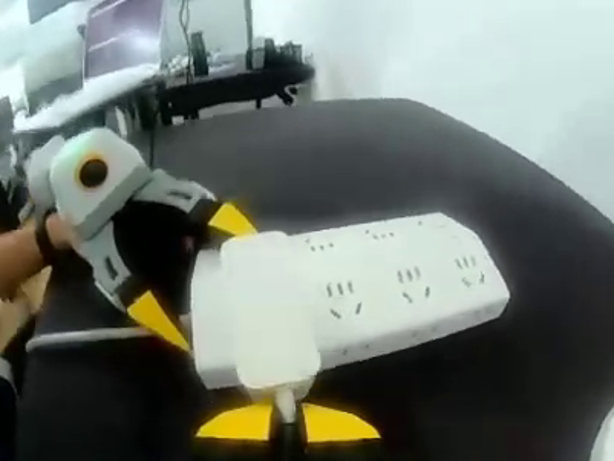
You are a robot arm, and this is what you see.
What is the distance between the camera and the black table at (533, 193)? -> 0.351 metres.
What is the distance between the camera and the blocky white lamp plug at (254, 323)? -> 0.117 metres.
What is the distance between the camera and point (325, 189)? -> 0.349 metres.
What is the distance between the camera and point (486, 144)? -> 0.489 metres.
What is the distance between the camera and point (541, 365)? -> 0.161 metres.
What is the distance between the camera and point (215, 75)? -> 1.191 metres.
